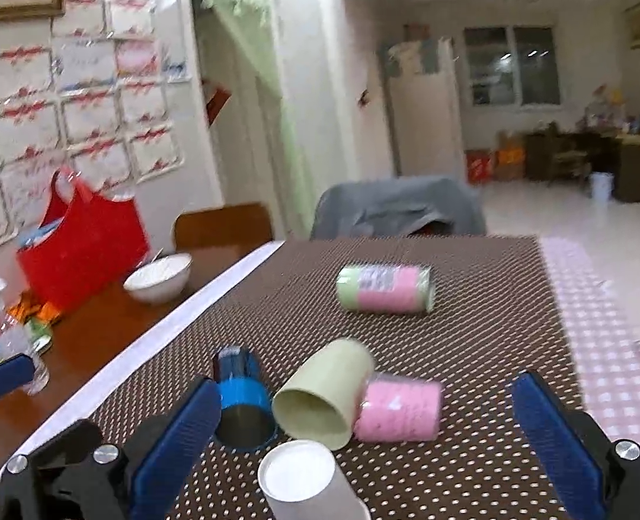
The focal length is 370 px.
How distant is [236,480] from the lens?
29.6 centimetres

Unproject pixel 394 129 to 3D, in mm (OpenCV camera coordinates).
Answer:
(797, -1449, 3810)

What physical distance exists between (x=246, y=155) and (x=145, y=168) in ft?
4.123

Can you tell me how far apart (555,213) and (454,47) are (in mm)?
2776

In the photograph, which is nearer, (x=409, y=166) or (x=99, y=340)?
(x=99, y=340)

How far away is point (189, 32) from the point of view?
1492mm

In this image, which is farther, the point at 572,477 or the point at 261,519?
the point at 261,519

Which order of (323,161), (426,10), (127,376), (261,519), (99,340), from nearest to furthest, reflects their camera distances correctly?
(261,519), (127,376), (99,340), (323,161), (426,10)

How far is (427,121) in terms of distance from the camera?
3628mm

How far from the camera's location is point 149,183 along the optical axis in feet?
4.487

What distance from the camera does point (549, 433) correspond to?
0.074m

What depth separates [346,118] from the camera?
93.65 inches

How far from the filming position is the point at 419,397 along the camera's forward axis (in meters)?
0.287

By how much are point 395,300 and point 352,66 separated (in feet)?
8.514

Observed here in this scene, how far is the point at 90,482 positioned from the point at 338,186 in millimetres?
1102

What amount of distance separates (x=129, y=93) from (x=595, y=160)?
15.093ft

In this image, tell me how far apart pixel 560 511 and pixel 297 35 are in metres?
2.743

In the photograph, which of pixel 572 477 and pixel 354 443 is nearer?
pixel 572 477

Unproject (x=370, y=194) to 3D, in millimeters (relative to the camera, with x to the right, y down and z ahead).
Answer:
(148, -196, 1081)

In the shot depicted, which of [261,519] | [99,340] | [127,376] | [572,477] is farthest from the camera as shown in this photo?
[99,340]

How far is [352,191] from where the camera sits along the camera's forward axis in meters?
1.100

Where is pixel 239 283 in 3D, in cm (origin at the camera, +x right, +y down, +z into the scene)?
(-16.7, 4.7, 74.3)

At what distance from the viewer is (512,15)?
3578mm
